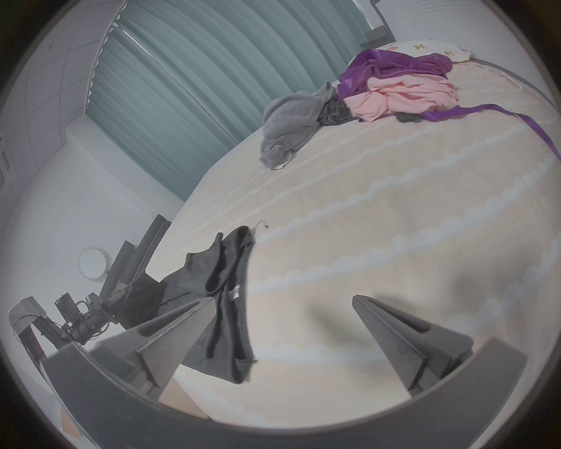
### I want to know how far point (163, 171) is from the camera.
6.3 ft

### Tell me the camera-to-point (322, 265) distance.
0.5 ft

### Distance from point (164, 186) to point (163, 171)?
1.1 ft

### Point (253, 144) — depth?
2.5 ft

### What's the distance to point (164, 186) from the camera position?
7.1 ft

